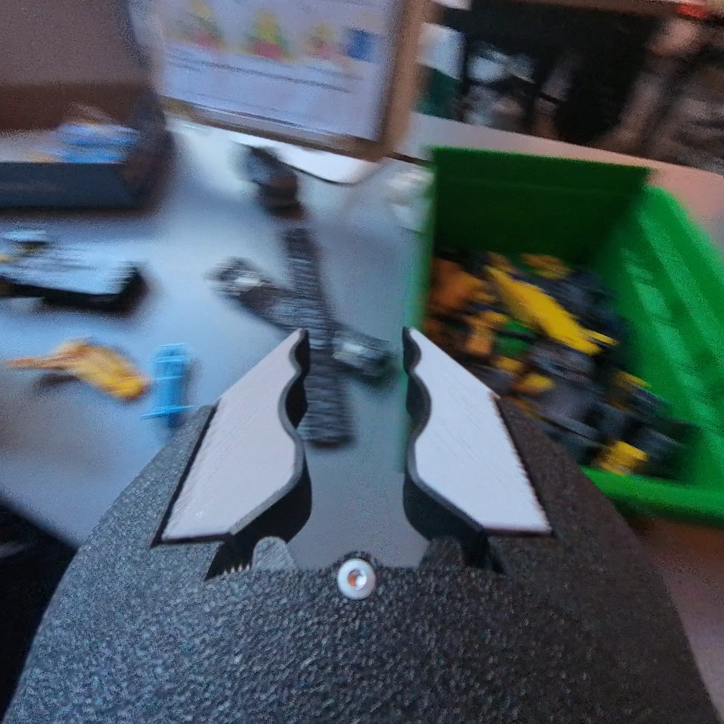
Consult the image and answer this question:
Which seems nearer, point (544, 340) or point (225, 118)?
point (544, 340)

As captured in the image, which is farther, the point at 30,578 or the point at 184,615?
the point at 30,578

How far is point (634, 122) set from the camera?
2.039 meters

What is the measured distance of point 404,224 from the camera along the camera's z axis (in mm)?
421

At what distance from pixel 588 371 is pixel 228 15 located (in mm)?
532

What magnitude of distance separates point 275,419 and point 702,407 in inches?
11.11

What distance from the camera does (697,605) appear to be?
204 mm

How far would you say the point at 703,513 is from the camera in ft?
0.615

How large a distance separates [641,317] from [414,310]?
0.716 ft

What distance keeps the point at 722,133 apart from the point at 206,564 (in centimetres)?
285.7

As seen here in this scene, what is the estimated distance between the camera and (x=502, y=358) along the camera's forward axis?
0.937 feet

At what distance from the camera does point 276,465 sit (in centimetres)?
7.4

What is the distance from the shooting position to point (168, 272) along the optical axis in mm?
366

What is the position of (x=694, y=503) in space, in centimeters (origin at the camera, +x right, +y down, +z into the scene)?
(18.0, 7.7, 18.2)

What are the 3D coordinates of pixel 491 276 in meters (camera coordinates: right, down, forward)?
(0.132, -0.086, 0.342)

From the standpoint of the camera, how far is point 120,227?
0.408 meters

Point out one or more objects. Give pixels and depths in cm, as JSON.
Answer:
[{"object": "instruction board", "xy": [280, 46], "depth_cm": 38.1}, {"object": "cardboard box", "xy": [48, 98], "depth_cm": 51.3}, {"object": "green bin", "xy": [671, 312], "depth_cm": 26.6}]

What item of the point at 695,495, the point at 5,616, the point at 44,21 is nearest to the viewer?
the point at 695,495
